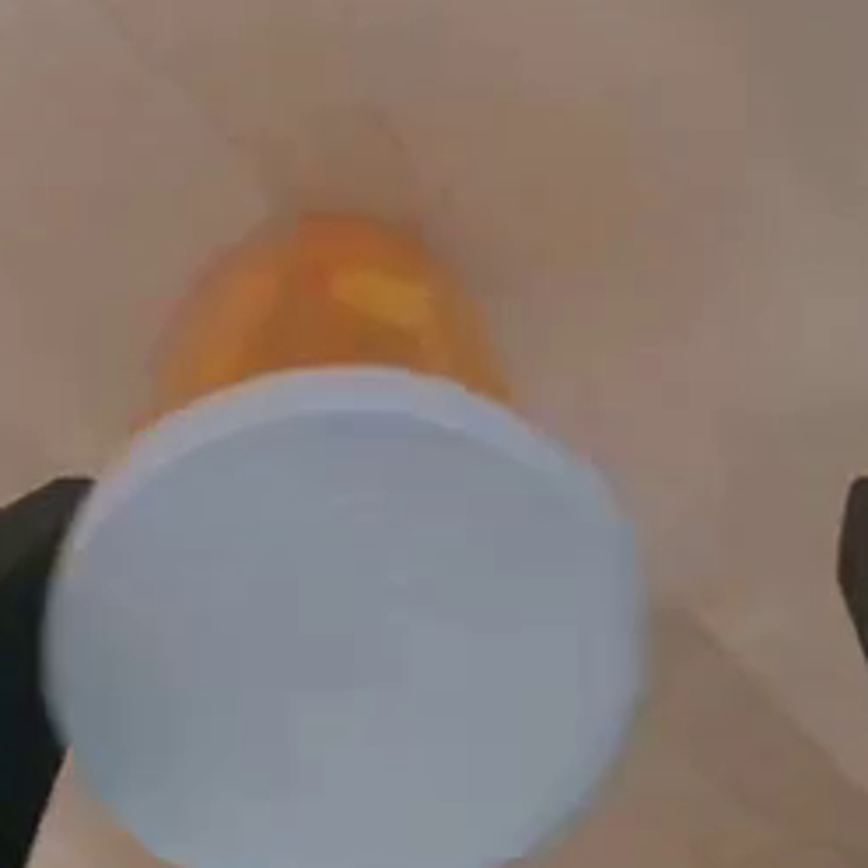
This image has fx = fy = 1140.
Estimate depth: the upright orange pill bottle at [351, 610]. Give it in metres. 0.082 metres from the camera.
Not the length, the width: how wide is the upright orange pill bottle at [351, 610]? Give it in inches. 1.7 inches wide.
